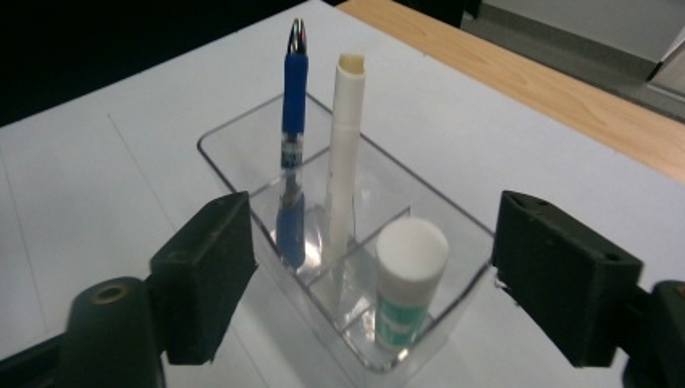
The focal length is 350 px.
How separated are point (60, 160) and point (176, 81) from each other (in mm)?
135

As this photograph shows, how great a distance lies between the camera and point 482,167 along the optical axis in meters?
0.274

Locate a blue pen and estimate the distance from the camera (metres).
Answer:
(293, 122), 0.178 metres

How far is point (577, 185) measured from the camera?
0.256m

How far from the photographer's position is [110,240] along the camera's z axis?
10.02 inches

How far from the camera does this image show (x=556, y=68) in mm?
1409

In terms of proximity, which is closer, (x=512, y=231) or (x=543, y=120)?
(x=512, y=231)

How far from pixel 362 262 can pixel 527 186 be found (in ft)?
0.549

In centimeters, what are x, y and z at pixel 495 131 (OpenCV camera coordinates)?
(13.1, -5.3, 29.7)

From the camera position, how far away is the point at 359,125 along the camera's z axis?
0.495 feet

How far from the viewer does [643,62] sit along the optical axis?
129.5 cm

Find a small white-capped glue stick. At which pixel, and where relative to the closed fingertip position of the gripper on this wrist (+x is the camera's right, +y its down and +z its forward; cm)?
(409, 280), offset (1.4, 2.0, 0.5)

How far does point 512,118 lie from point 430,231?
226mm

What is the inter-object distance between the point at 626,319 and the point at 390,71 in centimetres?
33.1

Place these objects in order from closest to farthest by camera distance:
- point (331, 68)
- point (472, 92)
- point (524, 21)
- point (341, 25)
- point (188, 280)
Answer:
point (188, 280)
point (472, 92)
point (331, 68)
point (341, 25)
point (524, 21)

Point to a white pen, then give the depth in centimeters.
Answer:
(346,152), 15.4 centimeters

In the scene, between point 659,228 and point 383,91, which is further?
point 383,91

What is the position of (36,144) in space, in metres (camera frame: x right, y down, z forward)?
(-0.286, -0.047, 0.326)

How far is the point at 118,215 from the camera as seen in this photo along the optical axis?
0.879 feet

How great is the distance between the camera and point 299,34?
16.5cm
